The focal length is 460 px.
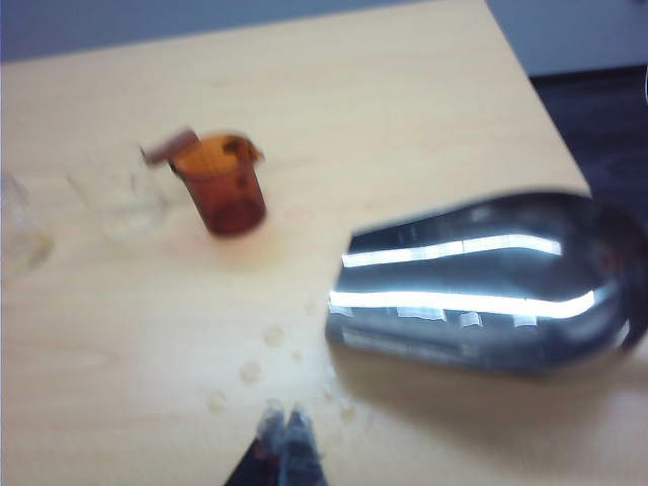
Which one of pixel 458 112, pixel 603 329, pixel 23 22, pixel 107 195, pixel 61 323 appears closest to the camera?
pixel 603 329

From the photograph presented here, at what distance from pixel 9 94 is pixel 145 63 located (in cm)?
19.6

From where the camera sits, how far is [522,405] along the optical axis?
0.737 feet

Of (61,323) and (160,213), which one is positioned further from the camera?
(160,213)

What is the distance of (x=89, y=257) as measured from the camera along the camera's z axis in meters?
0.359

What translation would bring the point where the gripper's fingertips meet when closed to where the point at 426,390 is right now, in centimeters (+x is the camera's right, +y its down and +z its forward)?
(5.9, 3.9, 14.2)

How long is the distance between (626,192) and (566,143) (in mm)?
299

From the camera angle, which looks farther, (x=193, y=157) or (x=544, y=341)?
(x=193, y=157)

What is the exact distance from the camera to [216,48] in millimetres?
658

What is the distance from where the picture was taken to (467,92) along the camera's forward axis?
0.456m

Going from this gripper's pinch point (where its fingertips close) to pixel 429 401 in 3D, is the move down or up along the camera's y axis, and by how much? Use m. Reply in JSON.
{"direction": "down", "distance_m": 0.044}

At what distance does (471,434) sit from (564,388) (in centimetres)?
5.3

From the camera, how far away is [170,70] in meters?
0.622

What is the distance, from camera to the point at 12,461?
0.798 feet

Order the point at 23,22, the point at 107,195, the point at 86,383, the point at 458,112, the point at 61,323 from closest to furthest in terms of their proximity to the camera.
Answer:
the point at 86,383 < the point at 61,323 < the point at 107,195 < the point at 458,112 < the point at 23,22

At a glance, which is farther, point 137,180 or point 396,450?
point 137,180

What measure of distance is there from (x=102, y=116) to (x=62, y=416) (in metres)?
0.395

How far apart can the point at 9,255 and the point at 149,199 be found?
12.0cm

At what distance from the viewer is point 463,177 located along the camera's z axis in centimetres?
36.0

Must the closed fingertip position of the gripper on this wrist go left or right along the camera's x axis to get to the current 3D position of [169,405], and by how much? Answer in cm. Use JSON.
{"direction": "left", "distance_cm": 7.9}

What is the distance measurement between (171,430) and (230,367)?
0.144 ft

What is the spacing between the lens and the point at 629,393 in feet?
0.726

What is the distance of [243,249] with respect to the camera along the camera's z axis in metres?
0.339

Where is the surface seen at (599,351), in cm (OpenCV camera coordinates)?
(11.4, 4.7, 19.6)

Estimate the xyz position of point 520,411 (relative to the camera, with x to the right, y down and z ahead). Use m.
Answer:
(0.092, 0.082, 0.223)

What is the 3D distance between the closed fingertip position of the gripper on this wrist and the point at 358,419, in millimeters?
148

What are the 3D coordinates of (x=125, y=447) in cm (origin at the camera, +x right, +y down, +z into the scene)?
(-10.6, 10.7, 24.0)
